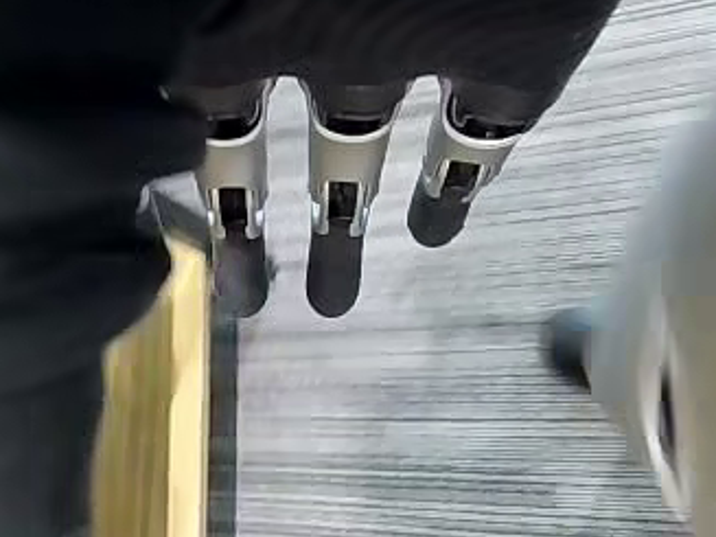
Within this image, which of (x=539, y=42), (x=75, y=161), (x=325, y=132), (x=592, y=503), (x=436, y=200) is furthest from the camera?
(x=592, y=503)

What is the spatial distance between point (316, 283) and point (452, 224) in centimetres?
3.9

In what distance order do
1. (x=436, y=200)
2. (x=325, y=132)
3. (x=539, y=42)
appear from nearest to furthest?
(x=539, y=42) → (x=325, y=132) → (x=436, y=200)

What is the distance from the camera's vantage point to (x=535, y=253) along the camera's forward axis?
57.6 centimetres

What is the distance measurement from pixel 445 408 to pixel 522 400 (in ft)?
0.21

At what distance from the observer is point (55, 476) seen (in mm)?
62

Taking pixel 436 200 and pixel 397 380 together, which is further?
pixel 397 380

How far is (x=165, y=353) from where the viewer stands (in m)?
0.54

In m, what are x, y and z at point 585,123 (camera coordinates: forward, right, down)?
(0.586, 0.188, -0.120)

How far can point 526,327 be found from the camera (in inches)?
22.28

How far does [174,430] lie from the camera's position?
0.53 meters

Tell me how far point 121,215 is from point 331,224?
0.08 m

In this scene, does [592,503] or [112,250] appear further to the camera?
[592,503]

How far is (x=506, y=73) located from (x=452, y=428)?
20.30 inches

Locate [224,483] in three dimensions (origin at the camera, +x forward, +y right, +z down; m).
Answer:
(0.615, -0.130, 0.208)

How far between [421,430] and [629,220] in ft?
0.80

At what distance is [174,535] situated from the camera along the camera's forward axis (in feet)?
1.70

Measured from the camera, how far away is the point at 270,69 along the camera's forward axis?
7.2cm

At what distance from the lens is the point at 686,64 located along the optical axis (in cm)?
57.3

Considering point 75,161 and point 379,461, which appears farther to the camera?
point 379,461

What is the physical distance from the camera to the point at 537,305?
1.861ft

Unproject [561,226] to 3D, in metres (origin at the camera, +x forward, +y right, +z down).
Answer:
(0.574, 0.168, -0.034)

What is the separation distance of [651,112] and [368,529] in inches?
16.57
